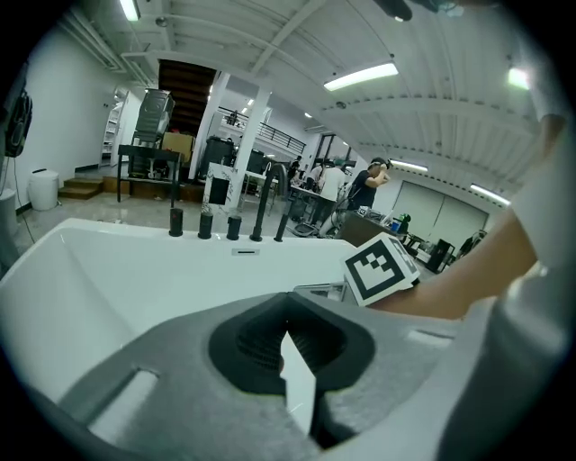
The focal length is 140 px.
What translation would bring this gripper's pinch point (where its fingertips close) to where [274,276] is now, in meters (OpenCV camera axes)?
(-0.063, 0.180, 0.511)

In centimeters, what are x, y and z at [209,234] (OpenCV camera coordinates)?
(-26.7, 2.3, 43.1)

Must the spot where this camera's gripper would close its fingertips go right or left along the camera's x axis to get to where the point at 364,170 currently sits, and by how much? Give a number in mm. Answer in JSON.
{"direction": "right", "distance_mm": 917}

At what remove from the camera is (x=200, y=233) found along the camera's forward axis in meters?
0.416

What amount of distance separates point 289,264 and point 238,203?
2.400m

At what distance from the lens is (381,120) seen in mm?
2130

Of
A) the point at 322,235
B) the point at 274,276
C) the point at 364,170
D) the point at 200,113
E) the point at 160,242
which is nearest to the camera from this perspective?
the point at 160,242

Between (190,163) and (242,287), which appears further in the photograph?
(190,163)

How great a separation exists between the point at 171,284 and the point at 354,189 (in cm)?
184.1

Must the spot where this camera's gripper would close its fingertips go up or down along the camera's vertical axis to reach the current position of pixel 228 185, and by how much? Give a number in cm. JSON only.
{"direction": "up", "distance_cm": 72.7}

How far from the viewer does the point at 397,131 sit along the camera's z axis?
2183mm

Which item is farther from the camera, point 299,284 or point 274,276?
point 299,284

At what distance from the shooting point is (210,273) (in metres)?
0.452

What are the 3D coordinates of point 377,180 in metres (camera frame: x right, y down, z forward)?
(0.994, -0.519, 1.275)

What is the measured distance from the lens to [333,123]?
298.4 centimetres

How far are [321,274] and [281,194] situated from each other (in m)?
0.655

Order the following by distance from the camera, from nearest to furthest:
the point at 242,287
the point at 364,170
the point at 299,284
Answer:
the point at 242,287 → the point at 299,284 → the point at 364,170

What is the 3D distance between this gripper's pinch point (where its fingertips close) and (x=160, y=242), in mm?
465

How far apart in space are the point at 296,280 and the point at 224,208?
6.258 ft

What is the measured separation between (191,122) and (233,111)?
4.935 metres

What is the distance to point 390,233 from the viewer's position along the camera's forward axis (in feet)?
3.105

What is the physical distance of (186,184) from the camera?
2143 millimetres

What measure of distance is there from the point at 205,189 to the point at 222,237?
5.951 ft

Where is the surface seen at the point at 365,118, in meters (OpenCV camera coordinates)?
(1.810, -2.506, 2.326)

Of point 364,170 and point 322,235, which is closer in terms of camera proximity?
point 364,170

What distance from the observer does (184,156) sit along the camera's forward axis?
1.856 m

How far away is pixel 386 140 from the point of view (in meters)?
2.781
